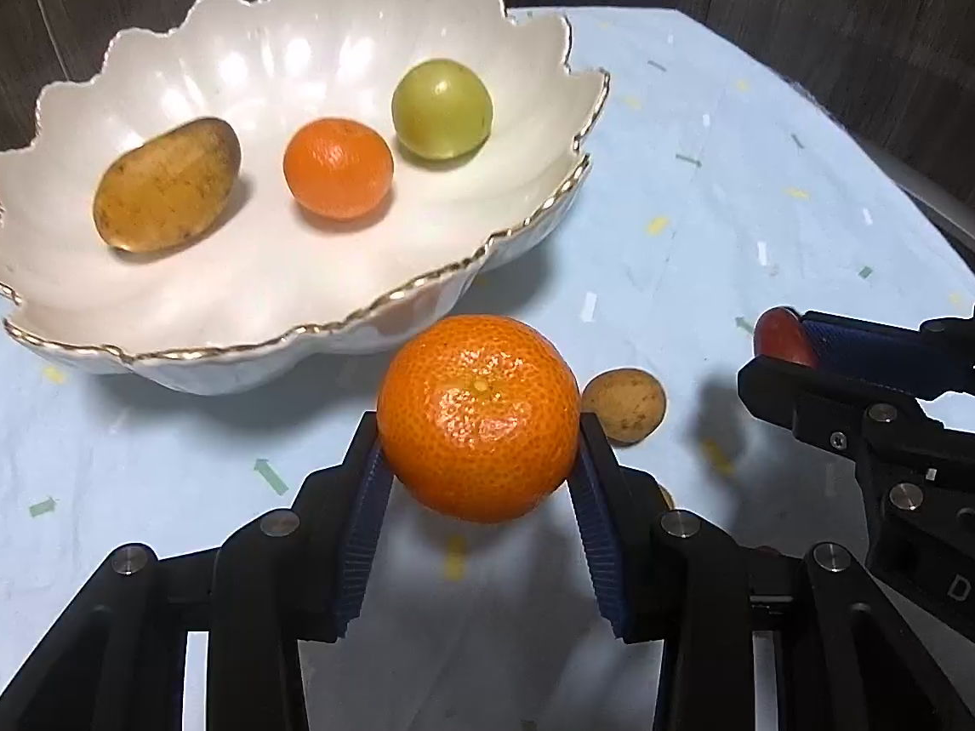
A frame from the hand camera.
| front-most of the large orange mandarin at [477, 407], the white scalloped bowl at [274, 288] | large orange mandarin |
| the large orange mandarin at [477, 407] est. width (cm) | 4.1 |
